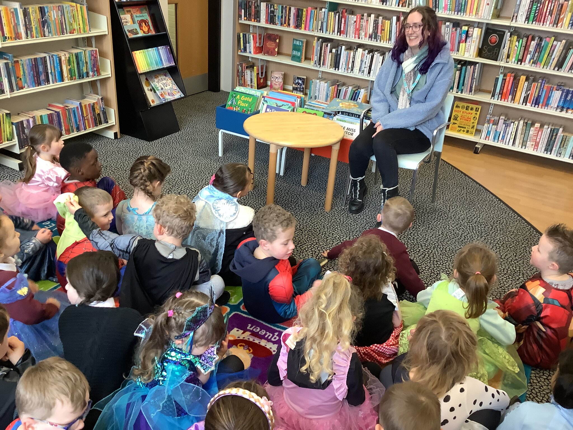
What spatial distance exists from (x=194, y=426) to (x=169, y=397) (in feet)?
0.61

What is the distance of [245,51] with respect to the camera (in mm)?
5547

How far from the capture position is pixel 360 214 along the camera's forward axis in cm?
339

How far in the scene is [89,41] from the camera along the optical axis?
4109 mm

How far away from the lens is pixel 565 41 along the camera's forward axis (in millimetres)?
3967

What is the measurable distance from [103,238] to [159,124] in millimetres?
2519

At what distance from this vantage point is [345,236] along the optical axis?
3074 millimetres

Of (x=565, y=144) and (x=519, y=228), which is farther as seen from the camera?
(x=565, y=144)

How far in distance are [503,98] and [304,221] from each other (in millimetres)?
2543

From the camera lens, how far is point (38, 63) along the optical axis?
3.58m

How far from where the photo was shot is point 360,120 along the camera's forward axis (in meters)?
3.57

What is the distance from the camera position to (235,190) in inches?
96.9

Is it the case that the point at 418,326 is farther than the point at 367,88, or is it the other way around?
the point at 367,88

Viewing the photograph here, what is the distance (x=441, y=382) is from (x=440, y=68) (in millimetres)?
2444

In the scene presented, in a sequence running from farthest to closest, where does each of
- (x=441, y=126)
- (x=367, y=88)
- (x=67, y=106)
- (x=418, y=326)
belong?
(x=367, y=88)
(x=67, y=106)
(x=441, y=126)
(x=418, y=326)

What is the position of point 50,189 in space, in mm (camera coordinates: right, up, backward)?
(-1390, 149, -2729)

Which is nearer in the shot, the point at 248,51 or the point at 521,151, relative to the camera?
the point at 521,151

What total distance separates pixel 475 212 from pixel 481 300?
186cm

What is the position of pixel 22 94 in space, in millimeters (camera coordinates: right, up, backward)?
(-2069, 944, -3627)

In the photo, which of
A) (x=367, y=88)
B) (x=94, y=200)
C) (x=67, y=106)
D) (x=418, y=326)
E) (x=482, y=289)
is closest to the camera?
(x=418, y=326)

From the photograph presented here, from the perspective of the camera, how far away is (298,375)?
1.50m

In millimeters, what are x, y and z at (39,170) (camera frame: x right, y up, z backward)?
(-1453, 264, -2721)

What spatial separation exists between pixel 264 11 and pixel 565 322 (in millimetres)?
4478
